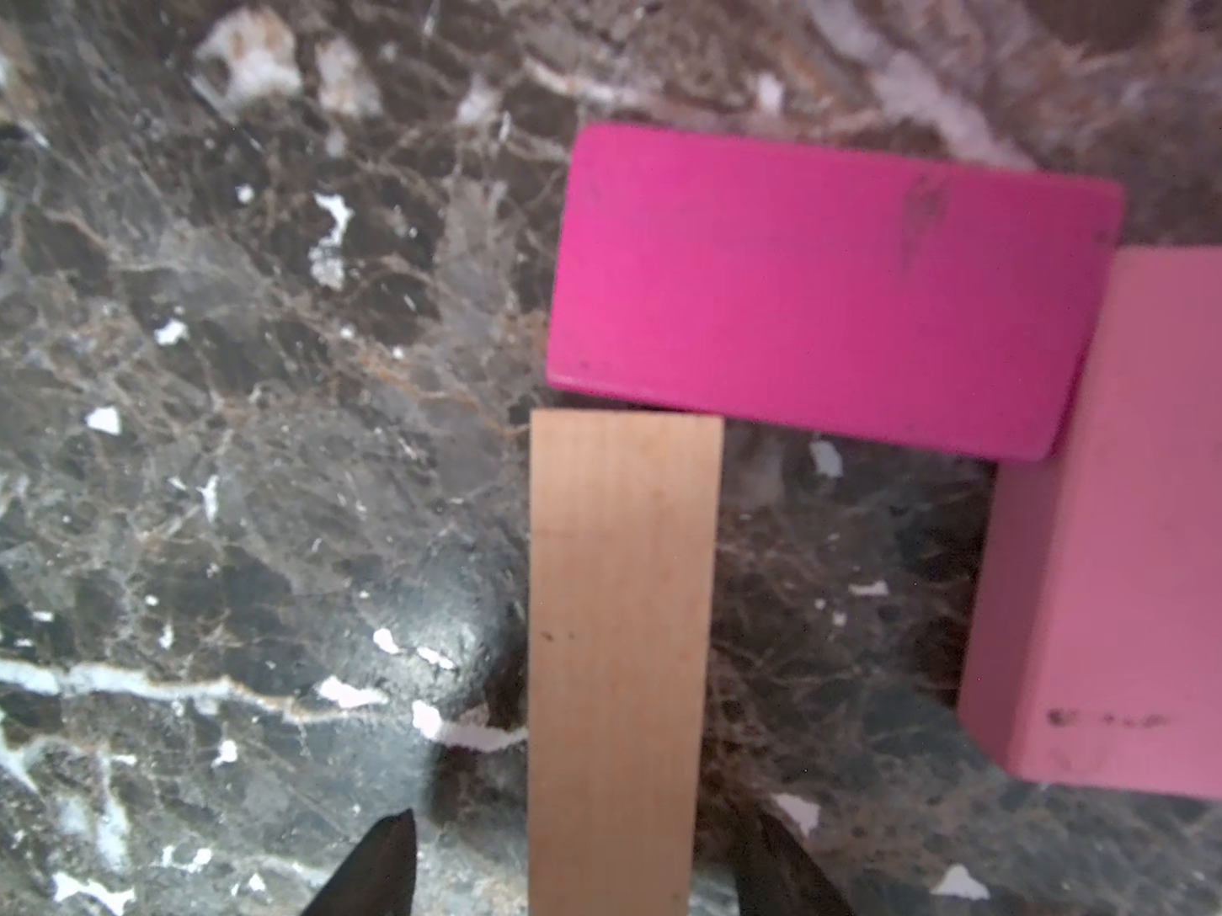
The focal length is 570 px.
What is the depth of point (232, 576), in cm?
10.0
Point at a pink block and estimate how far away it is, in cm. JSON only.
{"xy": [1171, 524], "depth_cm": 6.5}
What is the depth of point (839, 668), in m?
0.089
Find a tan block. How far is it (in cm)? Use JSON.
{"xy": [615, 666], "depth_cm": 7.8}
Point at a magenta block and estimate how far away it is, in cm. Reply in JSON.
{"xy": [819, 289], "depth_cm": 6.6}
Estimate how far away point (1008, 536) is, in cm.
7.6
